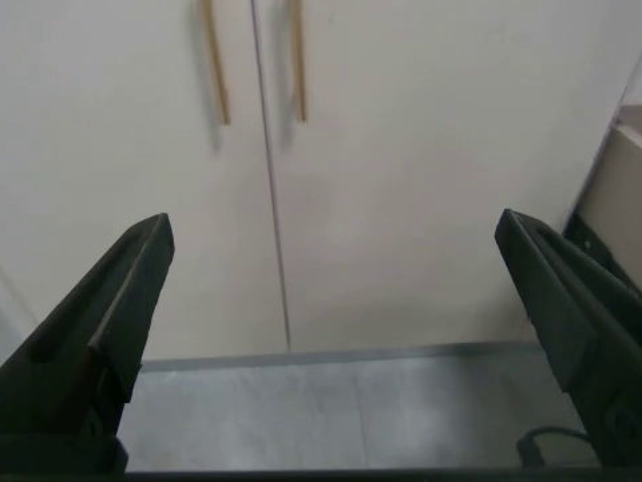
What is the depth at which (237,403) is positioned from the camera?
2.541 feet

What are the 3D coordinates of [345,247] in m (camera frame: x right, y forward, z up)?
(0.031, 0.573, -0.007)

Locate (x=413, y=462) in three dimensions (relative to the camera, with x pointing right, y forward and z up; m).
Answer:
(0.147, 0.709, -0.352)

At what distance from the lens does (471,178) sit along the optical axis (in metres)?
0.517

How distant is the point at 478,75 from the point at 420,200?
0.150m

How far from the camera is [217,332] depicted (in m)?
0.668

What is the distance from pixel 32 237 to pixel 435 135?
18.89 inches

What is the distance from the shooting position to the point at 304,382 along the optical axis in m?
0.806

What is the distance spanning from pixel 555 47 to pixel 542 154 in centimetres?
11.8

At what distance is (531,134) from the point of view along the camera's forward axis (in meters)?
0.486

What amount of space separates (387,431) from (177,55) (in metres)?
0.642

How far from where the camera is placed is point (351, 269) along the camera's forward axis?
0.601 metres

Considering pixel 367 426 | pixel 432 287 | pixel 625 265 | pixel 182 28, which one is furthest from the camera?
pixel 367 426

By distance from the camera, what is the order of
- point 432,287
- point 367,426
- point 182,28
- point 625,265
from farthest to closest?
point 367,426, point 432,287, point 625,265, point 182,28

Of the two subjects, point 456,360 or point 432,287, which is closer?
point 432,287

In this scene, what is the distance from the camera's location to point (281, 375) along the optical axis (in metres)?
0.810

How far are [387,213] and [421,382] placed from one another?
15.75 inches

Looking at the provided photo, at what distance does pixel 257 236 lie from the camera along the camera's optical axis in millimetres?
549

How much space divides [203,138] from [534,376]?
702 millimetres

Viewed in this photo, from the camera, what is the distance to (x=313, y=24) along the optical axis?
394 millimetres

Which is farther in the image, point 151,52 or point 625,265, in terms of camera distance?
point 625,265

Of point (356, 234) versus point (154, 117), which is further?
point (356, 234)

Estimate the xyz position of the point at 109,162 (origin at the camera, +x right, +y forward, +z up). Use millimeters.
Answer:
(-225, 463, 83)
